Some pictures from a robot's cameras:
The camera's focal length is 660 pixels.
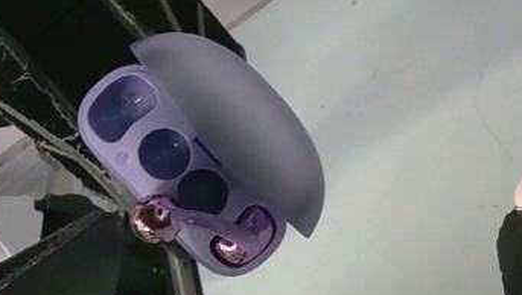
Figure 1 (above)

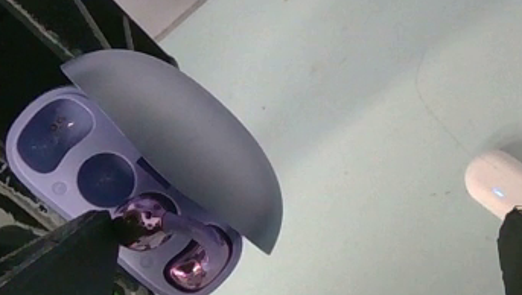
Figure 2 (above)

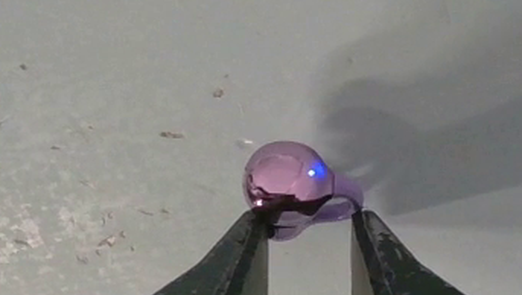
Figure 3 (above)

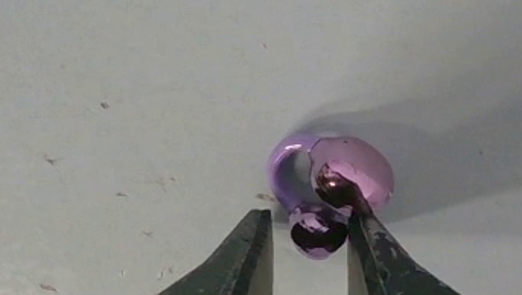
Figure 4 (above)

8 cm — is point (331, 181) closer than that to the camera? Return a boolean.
False
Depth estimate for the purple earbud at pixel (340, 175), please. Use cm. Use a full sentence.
From where the picture was taken, the purple earbud at pixel (340, 175) is about 14.3 cm away.
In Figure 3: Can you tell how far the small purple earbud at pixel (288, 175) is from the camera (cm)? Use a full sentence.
The camera sees the small purple earbud at pixel (288, 175) at a depth of 15.2 cm.
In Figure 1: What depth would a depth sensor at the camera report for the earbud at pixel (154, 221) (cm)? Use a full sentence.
From the lens, the earbud at pixel (154, 221) is about 16.8 cm away.
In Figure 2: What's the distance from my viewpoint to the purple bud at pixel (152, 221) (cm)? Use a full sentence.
The depth of the purple bud at pixel (152, 221) is 14.9 cm.
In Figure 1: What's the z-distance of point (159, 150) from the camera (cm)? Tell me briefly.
The z-distance from the camera to point (159, 150) is 16.6 cm.
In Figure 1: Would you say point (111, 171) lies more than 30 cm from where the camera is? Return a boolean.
False
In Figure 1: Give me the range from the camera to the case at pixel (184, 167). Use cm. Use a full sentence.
The case at pixel (184, 167) lies at roughly 16.7 cm from the camera.
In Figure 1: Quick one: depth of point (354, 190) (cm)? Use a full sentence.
The estimated depth of point (354, 190) from the camera is 57.1 cm.
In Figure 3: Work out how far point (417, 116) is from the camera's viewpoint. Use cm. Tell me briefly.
Along the camera's viewing axis, point (417, 116) is 14.1 cm out.
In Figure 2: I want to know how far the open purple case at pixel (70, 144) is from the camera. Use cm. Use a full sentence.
Measured from the camera, the open purple case at pixel (70, 144) is 15.3 cm away.
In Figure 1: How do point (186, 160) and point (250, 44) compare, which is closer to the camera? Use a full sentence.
Comparing point (186, 160) and point (250, 44), the smaller distance from the camera belongs to point (186, 160).
